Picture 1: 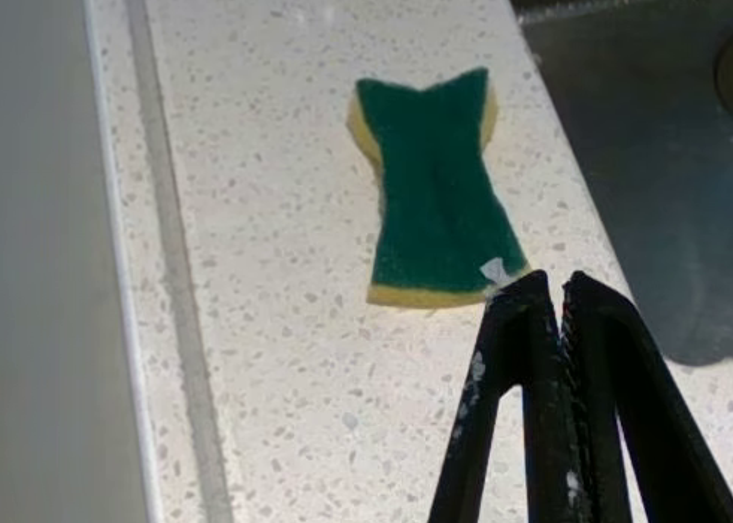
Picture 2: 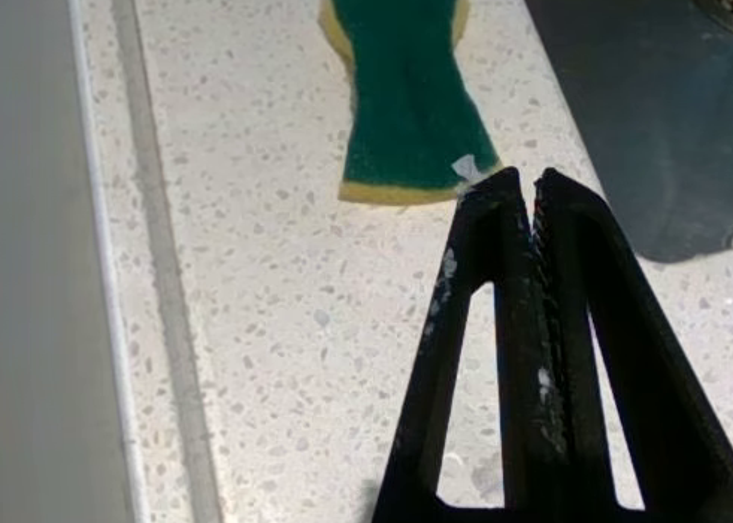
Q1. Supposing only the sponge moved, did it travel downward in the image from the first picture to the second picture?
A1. No

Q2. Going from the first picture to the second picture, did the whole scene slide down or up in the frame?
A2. Up

